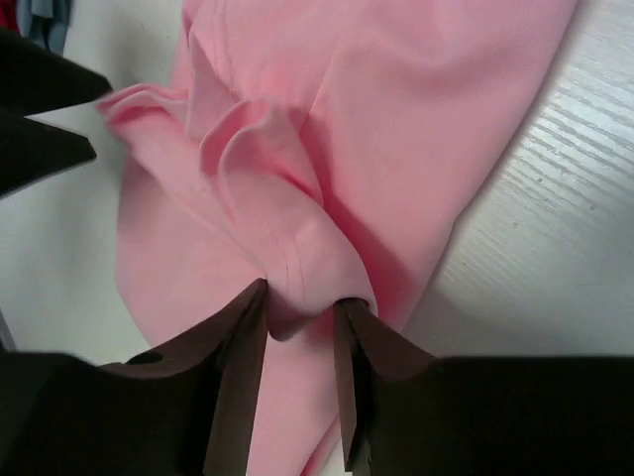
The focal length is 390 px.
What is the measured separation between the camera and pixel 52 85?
0.253 m

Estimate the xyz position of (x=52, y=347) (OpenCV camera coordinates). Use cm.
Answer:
(-32.0, 12.5, 46.4)

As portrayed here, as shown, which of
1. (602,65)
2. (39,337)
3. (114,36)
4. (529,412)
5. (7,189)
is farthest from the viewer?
(39,337)

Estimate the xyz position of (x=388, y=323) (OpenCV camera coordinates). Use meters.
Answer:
(0.030, 0.034, 0.165)

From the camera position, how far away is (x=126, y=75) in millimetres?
303

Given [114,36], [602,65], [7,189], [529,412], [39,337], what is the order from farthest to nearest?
1. [39,337]
2. [114,36]
3. [7,189]
4. [602,65]
5. [529,412]

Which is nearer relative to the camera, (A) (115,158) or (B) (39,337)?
(A) (115,158)

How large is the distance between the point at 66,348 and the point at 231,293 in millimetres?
339

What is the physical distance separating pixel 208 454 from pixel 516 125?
0.442 feet

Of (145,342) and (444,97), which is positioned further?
(145,342)

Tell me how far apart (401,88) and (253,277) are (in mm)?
114

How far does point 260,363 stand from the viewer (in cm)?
13.0

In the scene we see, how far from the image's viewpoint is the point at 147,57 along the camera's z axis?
0.283 m

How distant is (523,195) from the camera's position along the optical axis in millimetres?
139

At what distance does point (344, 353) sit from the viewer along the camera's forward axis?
0.354 feet

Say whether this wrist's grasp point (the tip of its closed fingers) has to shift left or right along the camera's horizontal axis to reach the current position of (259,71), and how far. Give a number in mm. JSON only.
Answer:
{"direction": "left", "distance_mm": 20}

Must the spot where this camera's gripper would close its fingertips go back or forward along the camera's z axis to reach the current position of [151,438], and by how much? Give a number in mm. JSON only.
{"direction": "back", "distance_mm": 96}

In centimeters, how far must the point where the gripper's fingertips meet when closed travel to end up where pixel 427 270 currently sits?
5.0

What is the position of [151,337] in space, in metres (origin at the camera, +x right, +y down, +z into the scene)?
(-0.116, 0.065, 0.268)

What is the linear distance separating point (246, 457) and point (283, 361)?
0.087 metres

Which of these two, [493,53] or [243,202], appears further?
[243,202]

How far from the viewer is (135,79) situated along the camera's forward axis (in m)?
0.295

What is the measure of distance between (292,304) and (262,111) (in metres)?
0.082

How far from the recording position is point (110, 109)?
0.231 metres

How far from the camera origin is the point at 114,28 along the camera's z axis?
0.308m

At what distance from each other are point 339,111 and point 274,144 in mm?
29

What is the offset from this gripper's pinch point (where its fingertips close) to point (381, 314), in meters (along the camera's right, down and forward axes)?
(0.034, 0.013, 0.014)
